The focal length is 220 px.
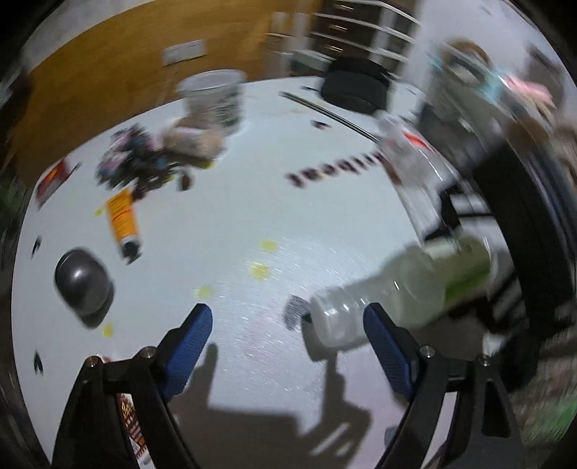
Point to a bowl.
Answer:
(83, 285)

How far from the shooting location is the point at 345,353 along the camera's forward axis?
0.527ft

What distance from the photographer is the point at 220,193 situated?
0.229 metres

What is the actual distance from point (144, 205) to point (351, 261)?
23.4 centimetres

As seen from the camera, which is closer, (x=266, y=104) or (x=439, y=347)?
(x=439, y=347)

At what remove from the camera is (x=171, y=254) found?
0.624ft

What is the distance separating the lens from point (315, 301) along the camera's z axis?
0.164 metres

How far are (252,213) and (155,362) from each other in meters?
0.174

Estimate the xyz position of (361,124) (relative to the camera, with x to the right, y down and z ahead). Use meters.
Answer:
(0.131, -0.217, 0.332)

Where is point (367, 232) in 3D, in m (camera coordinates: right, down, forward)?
(0.084, -0.015, 0.219)

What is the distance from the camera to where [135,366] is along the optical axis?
5.8 cm

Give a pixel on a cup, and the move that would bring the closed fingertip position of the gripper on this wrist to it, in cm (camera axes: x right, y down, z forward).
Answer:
[215, 97], offset (-8.9, -22.1, 8.8)

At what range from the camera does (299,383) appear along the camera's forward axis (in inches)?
5.80

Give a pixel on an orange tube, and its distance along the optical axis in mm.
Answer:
(122, 220), 181 mm

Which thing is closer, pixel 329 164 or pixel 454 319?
pixel 454 319

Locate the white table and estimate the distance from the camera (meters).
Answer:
(234, 223), 0.212 meters

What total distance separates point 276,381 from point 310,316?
0.059 metres

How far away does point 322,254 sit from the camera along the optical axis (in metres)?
0.203

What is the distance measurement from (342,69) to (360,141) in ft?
0.781

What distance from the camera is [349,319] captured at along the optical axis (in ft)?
0.497
